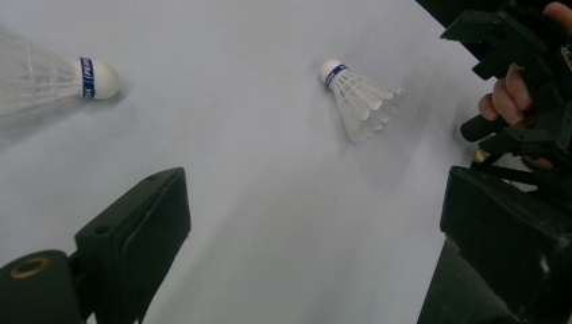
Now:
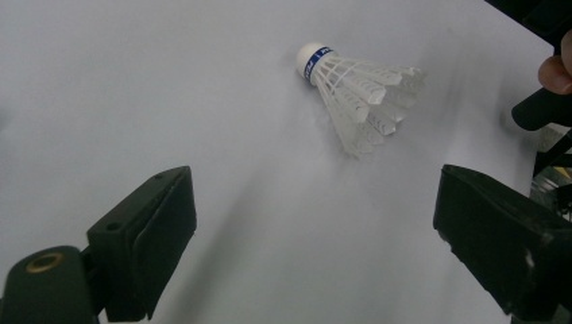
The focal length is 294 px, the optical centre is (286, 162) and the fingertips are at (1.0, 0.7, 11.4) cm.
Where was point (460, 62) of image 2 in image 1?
[432, 85]
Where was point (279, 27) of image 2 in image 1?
[308, 42]
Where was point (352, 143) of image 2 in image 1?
[354, 133]
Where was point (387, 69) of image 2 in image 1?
[384, 87]
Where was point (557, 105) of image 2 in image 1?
[490, 126]
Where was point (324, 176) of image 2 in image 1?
[332, 153]
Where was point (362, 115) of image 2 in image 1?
[365, 115]
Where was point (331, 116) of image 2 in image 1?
[341, 112]
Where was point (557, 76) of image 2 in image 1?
[489, 108]
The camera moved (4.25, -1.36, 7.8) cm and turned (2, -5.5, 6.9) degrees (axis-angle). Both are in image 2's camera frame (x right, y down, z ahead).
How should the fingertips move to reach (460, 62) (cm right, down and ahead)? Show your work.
Match in image 1: (432, 85)
Lens distortion: small
Without the rotation = (432, 85) rotated by (-2, 5.5, -6.9) degrees = (457, 73)
Shift in y = 73 − 62 = 11 px
Pixels from centre = 73 − 162 = -89 px
Depth = (focal length × move down − pixels from centre × move ahead) / shift = (294 × (-1.36) − (-89) × 7.8) / 11 = (-399.84 − (-694.2)) / 11 = 294.36 / 11 = 26.8 cm
Right of the camera ≈ 16.1 cm
Down from the camera ≈ -9.2 cm
Offset = (right, down, depth) − fingertips = (16.1, -9.2, 26.8) − (1.0, 0.7, 11.4) = (15.1, -9.9, 15.4) cm
Between the fingers? no
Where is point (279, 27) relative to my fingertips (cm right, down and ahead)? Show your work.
Match in image 1: (308, 42)
Lens distortion: small
Without the rotation = (308, 42) rotated by (-2, 5.5, -6.9) degrees = (322, 49)
Shift in x = 322 − 279 = 43 px
Pixels from centre = 322 − 286 = 36 px
Depth = (focal length × move right − pixels from centre × move ahead) / shift = (294 × 4.25 − 36 × 7.8) / 43 = (1249.5 − 280.8) / 43 = 968.7 / 43 = 22.5 cm
Right of the camera = (x − centre x) × depth / focal length = (279 − 286) × 22.5 / 294 = -0.5 cm
Down from the camera = (y − centre y) × depth / focal length = (27 − 162) × 22.5 / 294 = -10.3 cm
Offset = (right, down, depth) − fingertips = (-0.5, -10.3, 22.5) − (1.0, 0.7, 11.4) = (-1.5, -11.0, 11.1) cm
Between the fingers? no
